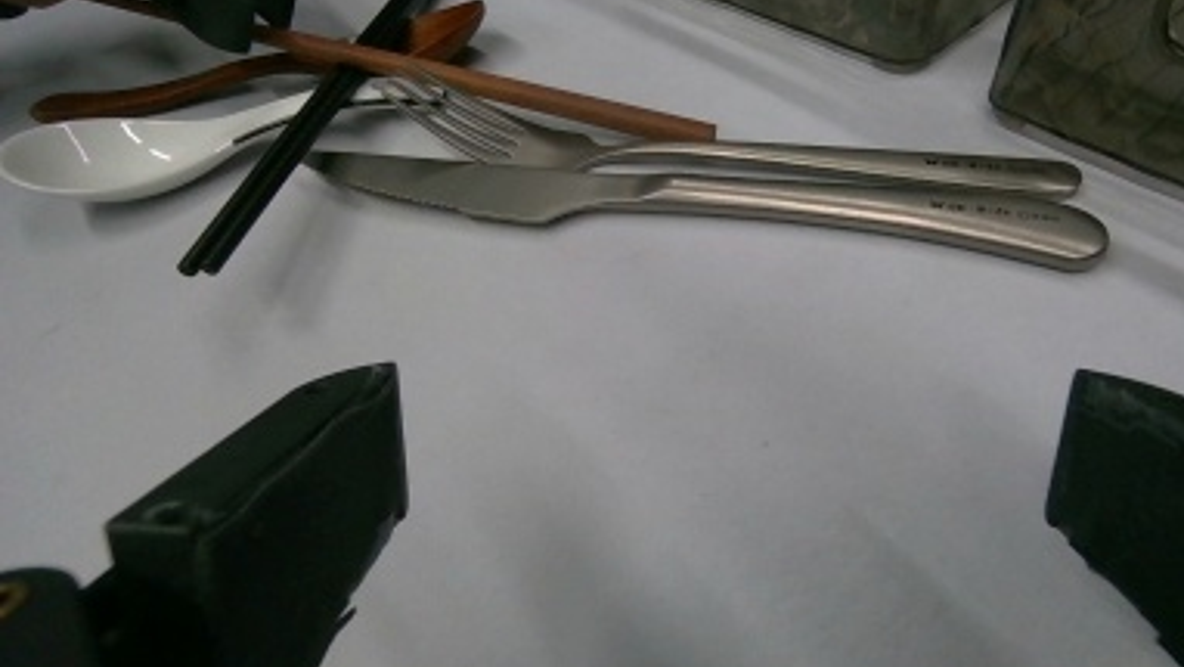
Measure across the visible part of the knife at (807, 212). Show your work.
True span ≈ 21.8 cm
Opposite edges: (313, 169), (1107, 239)
Span in pixels = sqrt((1107 - 313)^2 + (239 - 169)^2) = 797 px
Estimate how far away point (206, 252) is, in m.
0.16
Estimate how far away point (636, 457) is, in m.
0.14
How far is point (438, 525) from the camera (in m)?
0.13
